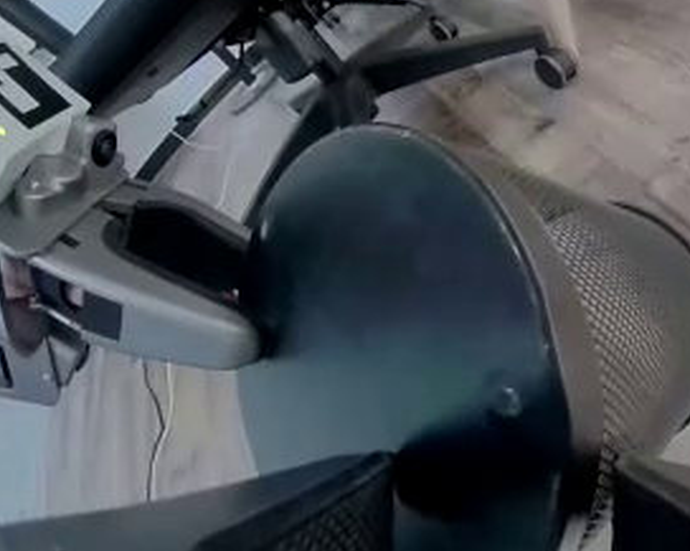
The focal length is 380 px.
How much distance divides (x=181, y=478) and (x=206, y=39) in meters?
0.760

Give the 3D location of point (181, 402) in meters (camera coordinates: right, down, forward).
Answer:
(-0.368, 0.268, 0.865)

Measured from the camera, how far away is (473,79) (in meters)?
0.667

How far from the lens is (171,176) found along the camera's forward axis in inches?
70.41

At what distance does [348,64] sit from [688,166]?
1.788 feet

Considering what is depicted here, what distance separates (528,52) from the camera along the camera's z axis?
1.964ft

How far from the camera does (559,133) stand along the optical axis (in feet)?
1.538

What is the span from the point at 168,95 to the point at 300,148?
4.660ft

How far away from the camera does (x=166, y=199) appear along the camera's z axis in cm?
21.7

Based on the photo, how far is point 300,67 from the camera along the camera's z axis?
1.667 feet

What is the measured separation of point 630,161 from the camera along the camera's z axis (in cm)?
37.2

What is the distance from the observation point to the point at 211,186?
1311 millimetres

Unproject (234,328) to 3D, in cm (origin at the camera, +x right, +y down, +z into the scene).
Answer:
(-4.5, 2.1, 16.6)

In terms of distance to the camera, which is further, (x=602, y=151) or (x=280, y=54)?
(x=280, y=54)

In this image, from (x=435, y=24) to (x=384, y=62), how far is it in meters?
0.328

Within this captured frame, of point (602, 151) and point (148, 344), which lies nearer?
point (148, 344)

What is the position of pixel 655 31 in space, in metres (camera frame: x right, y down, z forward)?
(0.462, -0.417, 0.420)

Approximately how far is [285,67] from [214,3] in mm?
200

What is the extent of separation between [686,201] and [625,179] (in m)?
0.083

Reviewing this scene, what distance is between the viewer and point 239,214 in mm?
1050
